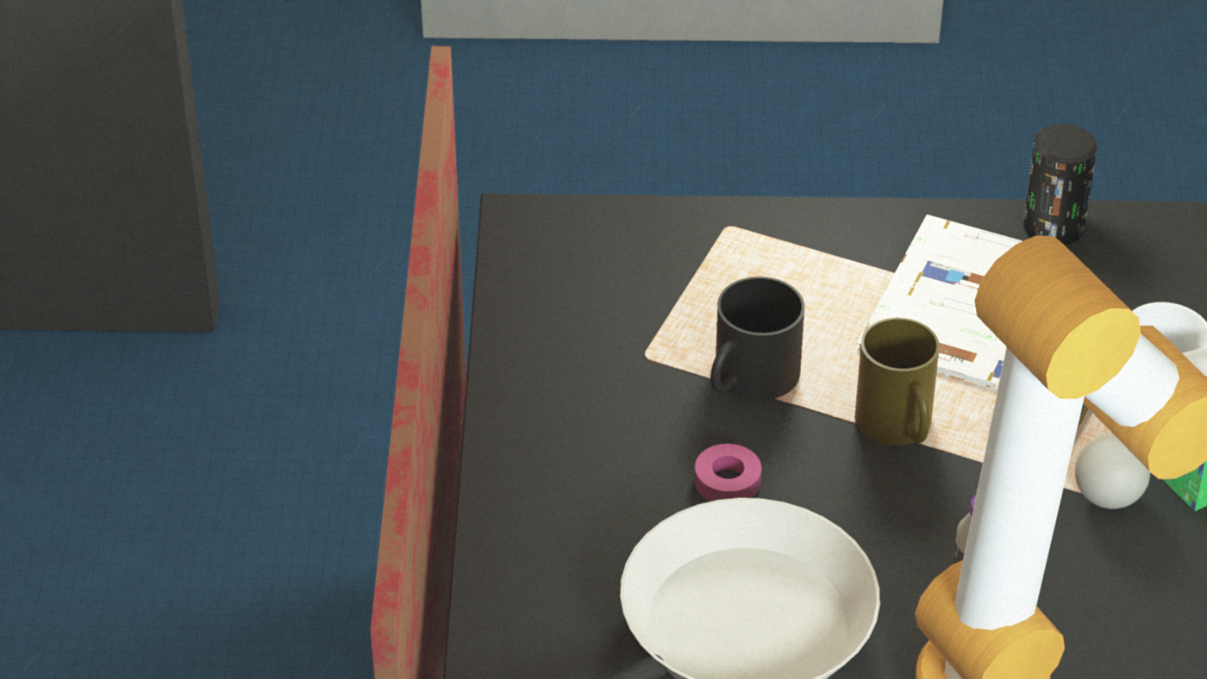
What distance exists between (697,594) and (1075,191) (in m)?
0.652

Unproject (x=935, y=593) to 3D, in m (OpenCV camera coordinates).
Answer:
(0.296, 0.226, 2.498)

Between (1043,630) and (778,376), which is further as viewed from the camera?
(778,376)

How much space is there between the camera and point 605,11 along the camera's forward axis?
425.9cm

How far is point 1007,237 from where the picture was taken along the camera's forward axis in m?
3.016

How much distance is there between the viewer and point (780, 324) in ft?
9.446

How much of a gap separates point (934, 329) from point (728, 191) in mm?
1157

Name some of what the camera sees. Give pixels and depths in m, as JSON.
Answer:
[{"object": "ball", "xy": [1110, 473], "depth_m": 2.687}, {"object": "pan", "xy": [747, 594], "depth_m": 2.652}]

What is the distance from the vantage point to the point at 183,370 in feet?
12.357

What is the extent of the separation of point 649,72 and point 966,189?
1.735 feet

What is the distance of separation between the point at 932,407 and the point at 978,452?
0.212 feet

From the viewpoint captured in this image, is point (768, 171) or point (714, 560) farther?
point (768, 171)

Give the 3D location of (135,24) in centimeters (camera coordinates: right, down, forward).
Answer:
(-57.7, -38.9, 346.4)

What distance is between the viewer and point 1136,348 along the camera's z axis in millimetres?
2303

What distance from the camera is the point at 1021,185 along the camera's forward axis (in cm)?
404.7

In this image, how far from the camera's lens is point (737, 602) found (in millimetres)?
2644

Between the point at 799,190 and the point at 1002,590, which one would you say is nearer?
the point at 1002,590

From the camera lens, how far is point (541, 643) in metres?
2.613
